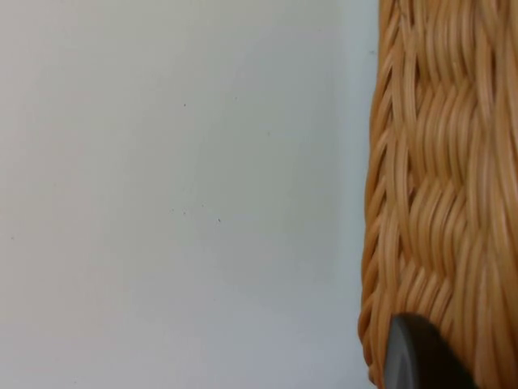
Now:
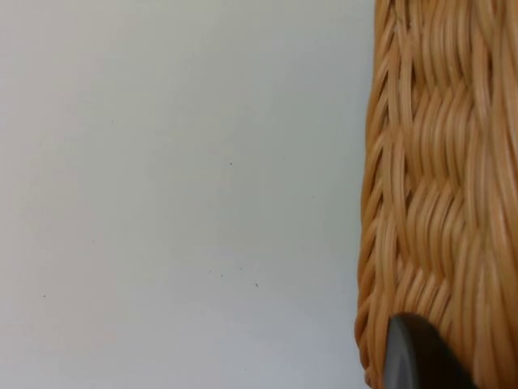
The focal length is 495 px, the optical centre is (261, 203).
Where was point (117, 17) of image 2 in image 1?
out of view
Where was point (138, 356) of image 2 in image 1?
[115, 293]
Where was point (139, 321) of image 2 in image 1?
[112, 261]
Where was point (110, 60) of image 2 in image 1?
[60, 11]
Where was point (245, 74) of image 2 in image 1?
[195, 20]
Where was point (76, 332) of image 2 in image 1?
[52, 274]
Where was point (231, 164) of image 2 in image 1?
[188, 108]
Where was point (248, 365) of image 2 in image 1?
[221, 297]
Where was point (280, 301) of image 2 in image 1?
[247, 237]
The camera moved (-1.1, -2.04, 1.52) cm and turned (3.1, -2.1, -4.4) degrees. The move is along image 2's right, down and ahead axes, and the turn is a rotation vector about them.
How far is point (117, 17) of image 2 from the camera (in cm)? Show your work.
Same point in image 1: out of view, so can't triangulate
Depth by eye ≈ 26.1 cm
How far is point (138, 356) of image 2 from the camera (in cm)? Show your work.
Same point in image 1: (115, 293)
Lens distortion: small
With the camera's turn undone = (115, 293) rotated by (-3.1, 2.1, 4.4) degrees = (126, 309)
Disparity in y = 309 − 356 = -47 px
Pixels from centre = 309 − 203 = 106 px
Depth = (focal length × move down − pixels from centre × move ahead) ÷ disparity = (495 × (-2.04) − 106 × 1.52) ÷ (-47) = (-1009.8 − 161.12) ÷ (-47) = -1170.92 ÷ (-47) = 24.9 cm
